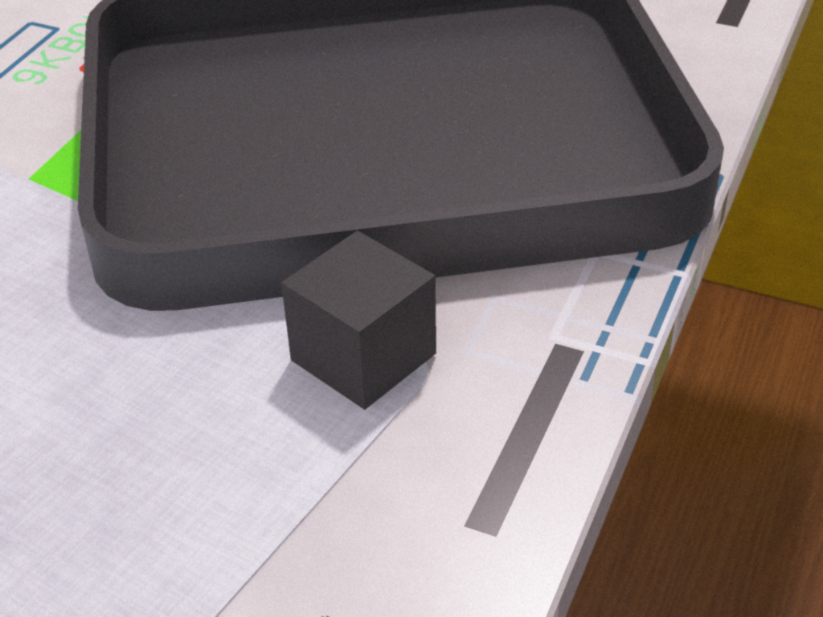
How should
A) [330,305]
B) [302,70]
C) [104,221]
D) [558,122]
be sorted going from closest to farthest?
[330,305] < [104,221] < [558,122] < [302,70]

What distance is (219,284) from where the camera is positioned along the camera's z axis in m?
0.551

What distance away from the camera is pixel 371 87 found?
2.224 feet

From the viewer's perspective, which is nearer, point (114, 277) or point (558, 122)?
point (114, 277)

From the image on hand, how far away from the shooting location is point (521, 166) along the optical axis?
0.623 meters

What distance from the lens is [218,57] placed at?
2.310 feet

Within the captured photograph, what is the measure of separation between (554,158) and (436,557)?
0.242 meters

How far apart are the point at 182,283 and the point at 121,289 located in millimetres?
28

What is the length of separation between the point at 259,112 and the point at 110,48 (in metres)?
0.101

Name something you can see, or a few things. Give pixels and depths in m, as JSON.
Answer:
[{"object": "tray", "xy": [378, 139], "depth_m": 0.643}]

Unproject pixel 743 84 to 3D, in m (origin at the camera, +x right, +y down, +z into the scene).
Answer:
(0.175, -0.118, 0.680)

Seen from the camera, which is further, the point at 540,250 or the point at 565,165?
the point at 565,165

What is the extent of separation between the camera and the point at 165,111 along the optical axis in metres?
0.666

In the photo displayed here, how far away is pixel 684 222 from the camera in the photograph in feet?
1.881

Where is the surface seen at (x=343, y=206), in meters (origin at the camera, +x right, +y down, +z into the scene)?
(-0.032, -0.048, 0.603)

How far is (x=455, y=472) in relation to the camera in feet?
1.599

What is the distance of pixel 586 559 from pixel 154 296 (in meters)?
0.213

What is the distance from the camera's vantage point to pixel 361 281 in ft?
1.649
